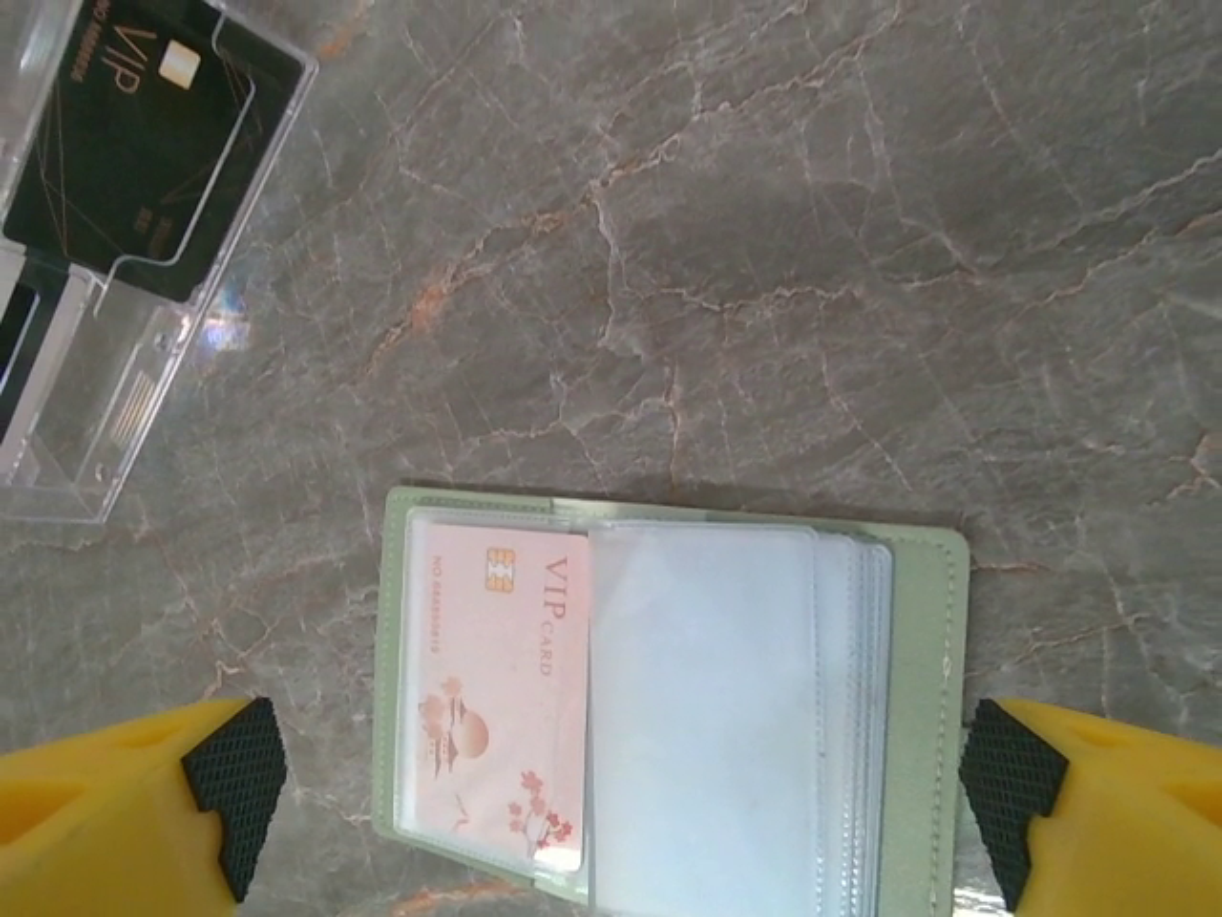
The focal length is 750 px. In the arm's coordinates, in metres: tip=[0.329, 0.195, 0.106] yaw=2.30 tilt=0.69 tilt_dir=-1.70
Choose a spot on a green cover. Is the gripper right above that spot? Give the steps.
Green cover: pixel (930, 554)
Where the gripper would land: (799, 625)
Offset right in the image ≈ 0.028 m
Offset up in the image ≈ 0.016 m
Image right, in the arm's axes = (cos(yaw), sin(yaw)) = (cos(2.30), sin(2.30)) = (-0.666, 0.746)
Image up, in the arm's axes = (-sin(yaw), cos(yaw)) = (-0.746, -0.666)
Move = offset right × image right + offset up × image up = 0.028 × (-0.666, 0.746) + 0.016 × (-0.746, -0.666) = (-0.031, 0.010) m
Target = tip + move = (0.329, 0.195) + (-0.031, 0.010) = (0.298, 0.205) m
Distance to move = √((-0.031)² + 0.010²) = 0.033 m
Lined up (within 0.02 m)? 0.033 ≥ 0.02, so no
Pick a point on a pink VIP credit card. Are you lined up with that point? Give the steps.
Pink VIP credit card: pixel (499, 593)
Where the gripper would land: (799, 625)
Offset right in the image ≈ -0.080 m
Offset up in the image ≈ 0.003 m
Image right, in the arm's axes = (cos(yaw), sin(yaw)) = (cos(2.30), sin(2.30)) = (-0.666, 0.746)
Image up, in the arm's axes = (-sin(yaw), cos(yaw)) = (-0.746, -0.666)
Move = offset right × image right + offset up × image up = -0.080 × (-0.666, 0.746) + 0.003 × (-0.746, -0.666) = (0.051, -0.062) m
Target = tip + move = (0.329, 0.195) + (0.051, -0.062) = (0.380, 0.133) m
Distance to move = √(0.051² + (-0.062)²) = 0.080 m
Lined up (within 0.02 m)? 0.080 ≥ 0.02, so no
